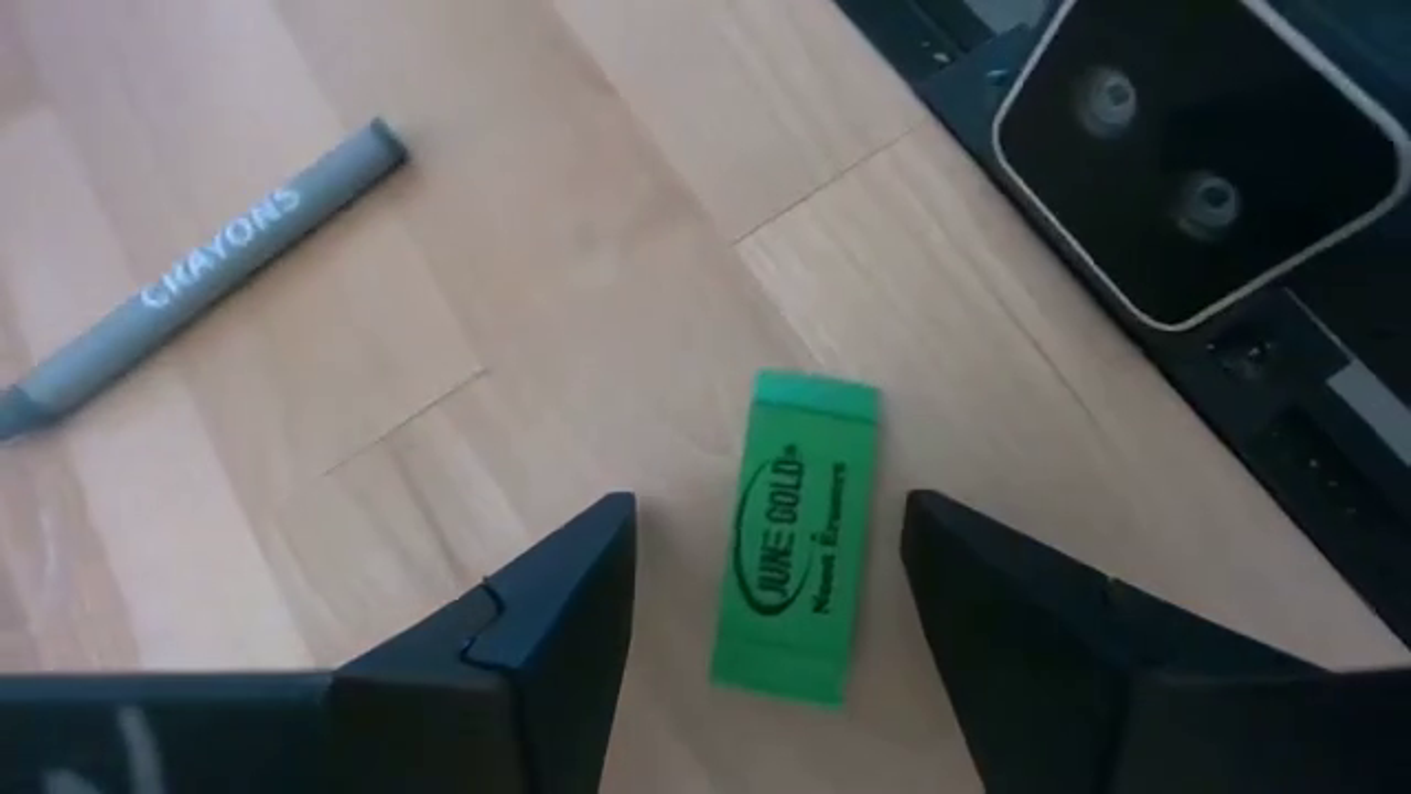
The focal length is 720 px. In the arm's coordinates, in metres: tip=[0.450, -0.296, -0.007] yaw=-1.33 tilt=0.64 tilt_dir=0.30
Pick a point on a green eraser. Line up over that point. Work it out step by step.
Green eraser: at (799, 537)
Spot straight below the gripper: (777, 528)
Offset right in the image: about 0.004 m
Offset up in the image: about -0.002 m
Image right, in the arm's axes = (cos(yaw), sin(yaw)) = (cos(-1.33), sin(-1.33)) = (0.238, -0.971)
Image up, in the arm's axes = (-sin(yaw), cos(yaw)) = (0.971, 0.238)
Move = offset right * image right + offset up * image up = 0.004 * (0.238, -0.971) + (-0.002) * (0.971, 0.238) = (-0.001, -0.004) m
Goal = tip + move = (0.450, -0.296) + (-0.001, -0.004) = (0.449, -0.300) m
Length of the move = sqrt((-0.001)^2 + (-0.004)^2) = 0.004 m
Lined up already (within 0.02 m)? 0.004 < 0.02, so yes
